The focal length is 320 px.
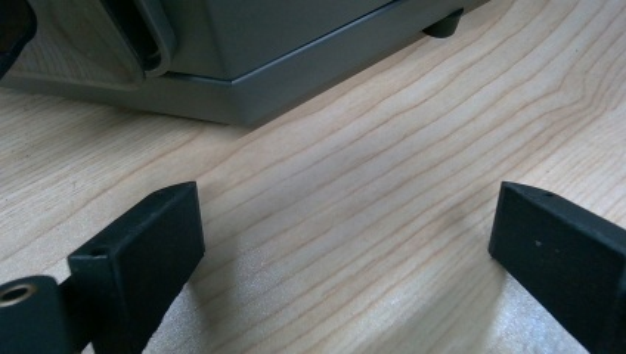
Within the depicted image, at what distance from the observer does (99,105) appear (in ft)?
0.533

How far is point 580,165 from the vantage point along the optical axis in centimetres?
14.7

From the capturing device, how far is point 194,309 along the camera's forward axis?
0.119 metres

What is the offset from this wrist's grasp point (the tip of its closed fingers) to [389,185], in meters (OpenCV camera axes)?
(0.024, -0.004, 0.029)

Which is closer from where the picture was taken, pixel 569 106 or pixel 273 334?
pixel 273 334

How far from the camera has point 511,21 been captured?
0.192 meters

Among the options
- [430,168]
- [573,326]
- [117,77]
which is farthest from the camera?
[430,168]

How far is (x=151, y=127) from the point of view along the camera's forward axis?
15.6cm

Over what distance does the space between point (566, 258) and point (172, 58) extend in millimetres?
122

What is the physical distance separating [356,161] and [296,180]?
2.9cm

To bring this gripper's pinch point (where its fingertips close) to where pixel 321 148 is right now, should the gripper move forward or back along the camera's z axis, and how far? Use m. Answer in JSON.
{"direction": "forward", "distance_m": 0.037}

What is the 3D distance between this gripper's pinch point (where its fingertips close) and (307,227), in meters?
0.027

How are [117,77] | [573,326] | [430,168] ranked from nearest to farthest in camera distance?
1. [573,326]
2. [117,77]
3. [430,168]

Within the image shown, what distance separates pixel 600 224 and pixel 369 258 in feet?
0.245

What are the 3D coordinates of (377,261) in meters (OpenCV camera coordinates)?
(0.025, 0.034, 0.127)

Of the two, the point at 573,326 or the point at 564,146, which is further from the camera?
the point at 564,146

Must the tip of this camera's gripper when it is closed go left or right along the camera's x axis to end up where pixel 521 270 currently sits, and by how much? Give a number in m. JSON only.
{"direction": "right", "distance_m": 0.047}

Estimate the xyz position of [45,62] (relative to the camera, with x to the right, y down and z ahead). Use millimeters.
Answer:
(-93, -40, 111)

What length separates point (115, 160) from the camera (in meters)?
0.148

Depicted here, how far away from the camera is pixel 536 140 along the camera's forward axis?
0.153m

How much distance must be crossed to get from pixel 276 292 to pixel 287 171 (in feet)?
0.171

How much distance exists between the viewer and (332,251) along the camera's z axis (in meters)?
0.129

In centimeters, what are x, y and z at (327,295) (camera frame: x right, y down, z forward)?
(0.5, 4.5, 12.1)

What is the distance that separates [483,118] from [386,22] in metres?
0.068

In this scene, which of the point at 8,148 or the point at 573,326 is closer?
the point at 573,326

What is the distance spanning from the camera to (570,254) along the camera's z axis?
70mm

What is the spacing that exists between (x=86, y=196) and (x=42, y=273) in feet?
0.110
